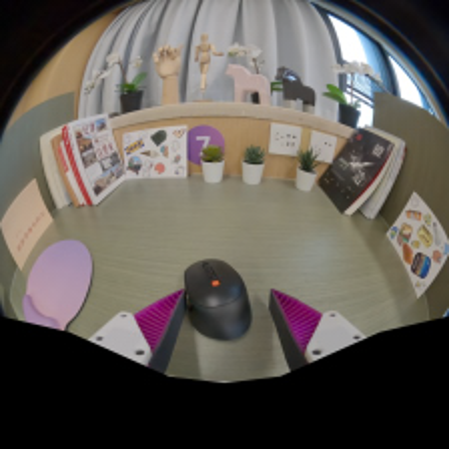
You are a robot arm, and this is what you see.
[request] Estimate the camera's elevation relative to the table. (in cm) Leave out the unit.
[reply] 19.8
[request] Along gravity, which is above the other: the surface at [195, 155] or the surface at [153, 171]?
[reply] surface at [195, 155]
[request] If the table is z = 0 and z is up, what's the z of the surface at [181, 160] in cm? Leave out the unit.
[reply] 5.0
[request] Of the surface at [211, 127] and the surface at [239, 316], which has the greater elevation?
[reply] surface at [211, 127]
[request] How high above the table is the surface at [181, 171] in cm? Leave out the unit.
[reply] 2.0
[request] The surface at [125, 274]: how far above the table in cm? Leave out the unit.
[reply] 0.0
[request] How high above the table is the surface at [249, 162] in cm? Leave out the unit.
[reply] 5.7
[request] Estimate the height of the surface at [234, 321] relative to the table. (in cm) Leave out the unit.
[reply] 4.2
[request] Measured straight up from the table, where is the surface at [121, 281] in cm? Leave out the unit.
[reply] 0.0
